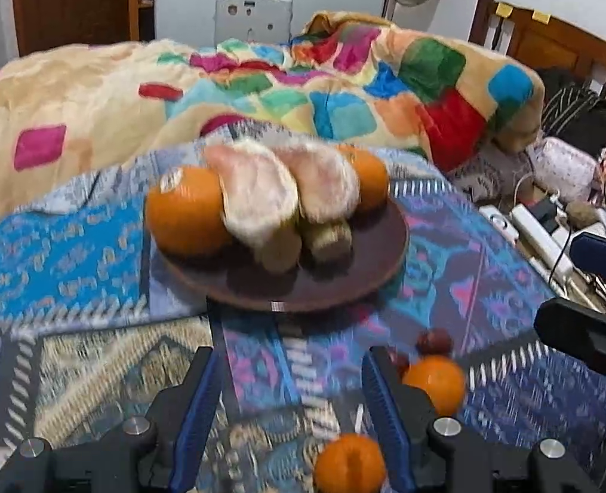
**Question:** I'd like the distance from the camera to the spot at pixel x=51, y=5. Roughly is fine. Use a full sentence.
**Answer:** The spot at pixel x=51, y=5 lies at roughly 1612 mm from the camera.

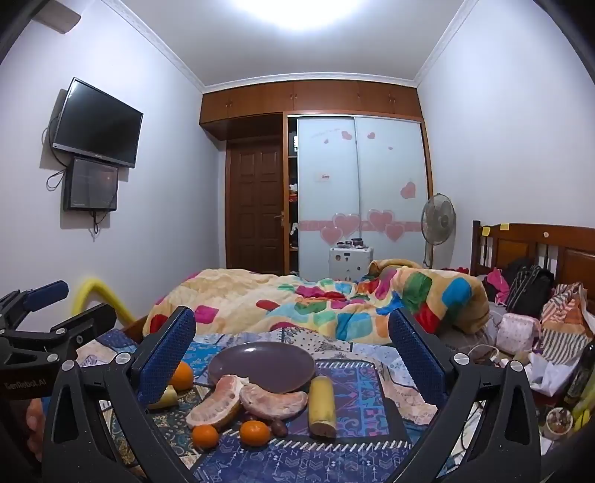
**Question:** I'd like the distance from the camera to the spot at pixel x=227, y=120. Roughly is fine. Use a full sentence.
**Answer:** The spot at pixel x=227, y=120 lies at roughly 2270 mm from the camera.

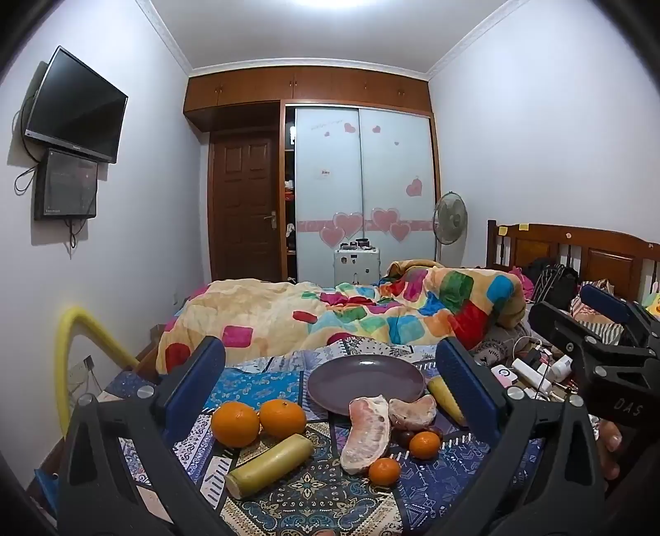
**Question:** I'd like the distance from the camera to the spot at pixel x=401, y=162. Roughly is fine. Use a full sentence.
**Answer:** The spot at pixel x=401, y=162 lies at roughly 2239 mm from the camera.

